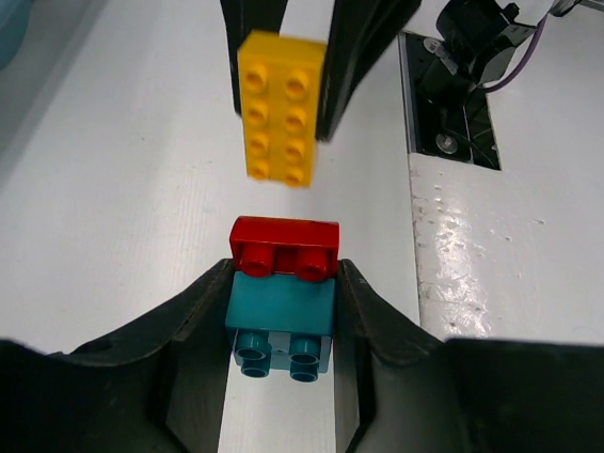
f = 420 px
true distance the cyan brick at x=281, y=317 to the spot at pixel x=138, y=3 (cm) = 48.7
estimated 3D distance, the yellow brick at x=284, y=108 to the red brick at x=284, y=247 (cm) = 7.0
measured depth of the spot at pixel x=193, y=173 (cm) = 40.2
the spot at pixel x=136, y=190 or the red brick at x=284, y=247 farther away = spot at pixel x=136, y=190
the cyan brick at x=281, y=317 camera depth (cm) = 11.8
